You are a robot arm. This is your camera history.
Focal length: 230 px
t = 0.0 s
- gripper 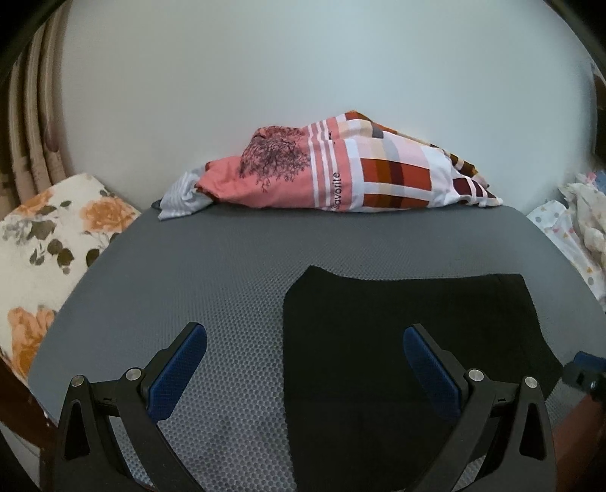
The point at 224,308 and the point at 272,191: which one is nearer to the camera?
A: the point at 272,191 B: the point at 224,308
B
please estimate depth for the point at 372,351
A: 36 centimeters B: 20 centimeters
B
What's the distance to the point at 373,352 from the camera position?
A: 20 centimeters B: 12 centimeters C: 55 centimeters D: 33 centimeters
A
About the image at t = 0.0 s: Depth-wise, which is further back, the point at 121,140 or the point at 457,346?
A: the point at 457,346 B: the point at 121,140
B
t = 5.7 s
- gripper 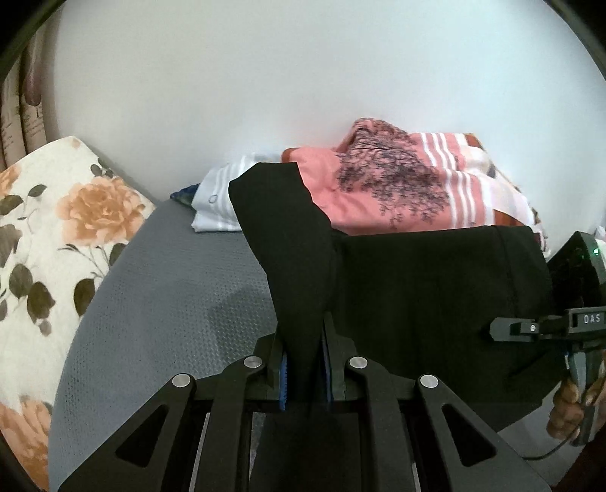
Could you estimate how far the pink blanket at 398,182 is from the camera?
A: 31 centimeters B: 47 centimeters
A
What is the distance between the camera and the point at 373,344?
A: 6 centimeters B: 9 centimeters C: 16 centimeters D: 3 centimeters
C
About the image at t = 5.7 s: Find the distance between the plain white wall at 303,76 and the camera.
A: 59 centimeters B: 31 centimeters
B
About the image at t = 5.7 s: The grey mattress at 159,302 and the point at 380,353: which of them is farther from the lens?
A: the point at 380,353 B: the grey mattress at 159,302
B
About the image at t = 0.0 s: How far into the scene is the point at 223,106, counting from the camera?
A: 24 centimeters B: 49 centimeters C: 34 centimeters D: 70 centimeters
B
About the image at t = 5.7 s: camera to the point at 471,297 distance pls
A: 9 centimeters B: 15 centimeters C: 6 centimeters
B
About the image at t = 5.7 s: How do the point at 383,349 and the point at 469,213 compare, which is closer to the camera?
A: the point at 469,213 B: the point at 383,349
B
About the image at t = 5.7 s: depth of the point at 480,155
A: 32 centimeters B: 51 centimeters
A
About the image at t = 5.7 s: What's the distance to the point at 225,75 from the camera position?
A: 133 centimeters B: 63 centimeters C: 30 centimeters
C
